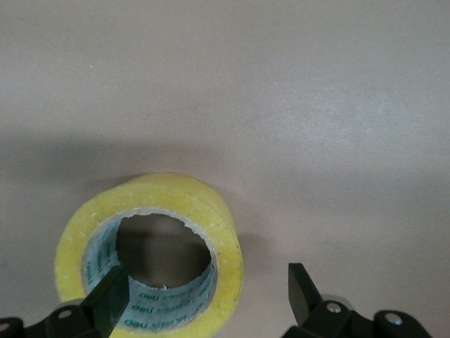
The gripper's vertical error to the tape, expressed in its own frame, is 0.029 m down.
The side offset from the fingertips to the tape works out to 0.009 m left.
